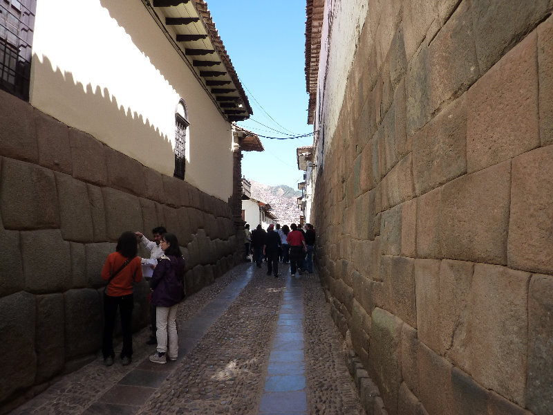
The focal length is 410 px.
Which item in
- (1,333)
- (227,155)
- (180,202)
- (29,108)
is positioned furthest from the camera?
(227,155)

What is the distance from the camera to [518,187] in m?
1.38

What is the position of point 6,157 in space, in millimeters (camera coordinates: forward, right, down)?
(3734, -2472, -459)

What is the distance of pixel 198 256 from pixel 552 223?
9.24 m

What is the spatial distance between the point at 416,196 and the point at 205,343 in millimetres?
3973

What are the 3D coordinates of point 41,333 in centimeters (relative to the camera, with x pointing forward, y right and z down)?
(385, -221, 119)

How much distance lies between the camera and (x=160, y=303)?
4574mm

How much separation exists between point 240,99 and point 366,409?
1132 cm

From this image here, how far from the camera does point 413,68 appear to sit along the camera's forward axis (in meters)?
2.48

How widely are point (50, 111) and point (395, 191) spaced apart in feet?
13.1

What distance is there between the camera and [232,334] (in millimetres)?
5891

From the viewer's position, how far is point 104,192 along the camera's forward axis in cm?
557

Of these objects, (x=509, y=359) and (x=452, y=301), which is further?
(x=452, y=301)

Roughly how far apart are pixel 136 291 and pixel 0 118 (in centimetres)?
309

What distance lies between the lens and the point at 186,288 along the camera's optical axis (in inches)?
345

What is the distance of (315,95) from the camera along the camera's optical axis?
56.5ft

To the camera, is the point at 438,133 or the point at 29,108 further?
the point at 29,108

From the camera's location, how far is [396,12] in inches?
112

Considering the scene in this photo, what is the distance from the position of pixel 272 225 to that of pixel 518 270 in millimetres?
11438

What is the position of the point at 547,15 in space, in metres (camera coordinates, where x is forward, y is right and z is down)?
(1.25, 0.83, -0.59)

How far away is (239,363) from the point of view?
185 inches

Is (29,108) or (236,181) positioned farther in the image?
(236,181)

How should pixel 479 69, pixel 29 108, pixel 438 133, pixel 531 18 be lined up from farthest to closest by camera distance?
pixel 29 108, pixel 438 133, pixel 479 69, pixel 531 18
